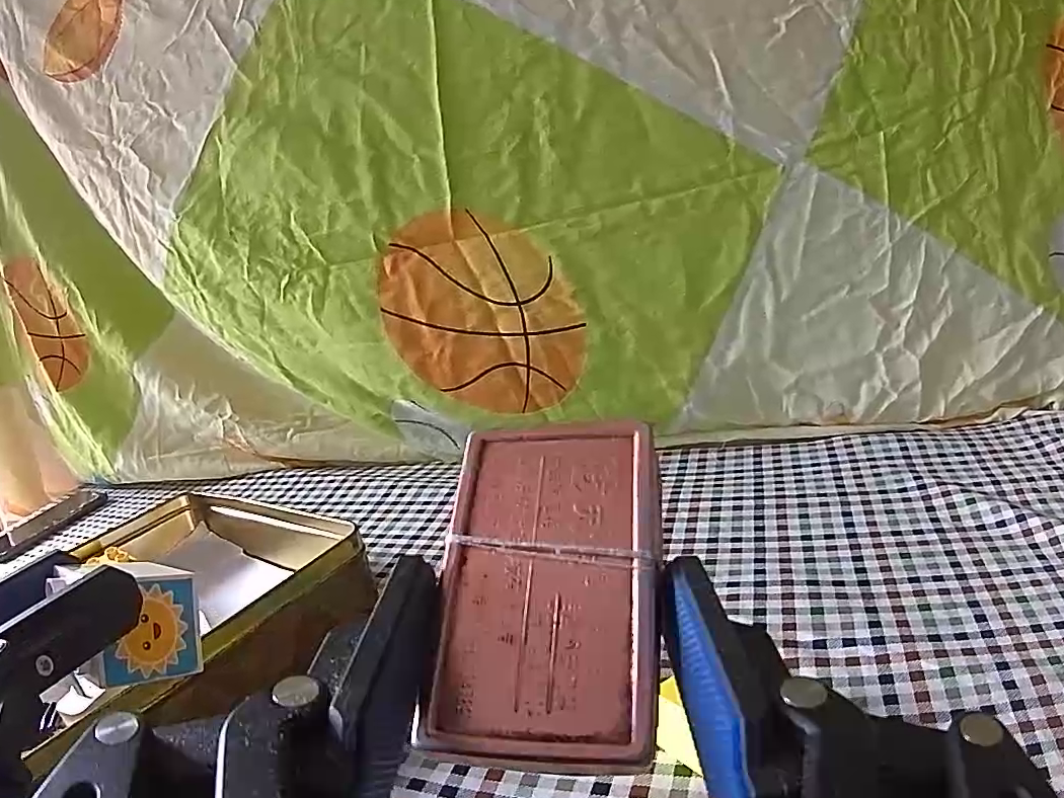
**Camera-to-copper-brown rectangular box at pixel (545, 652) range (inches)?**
4.1 inches

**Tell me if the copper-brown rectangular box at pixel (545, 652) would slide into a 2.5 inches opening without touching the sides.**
yes

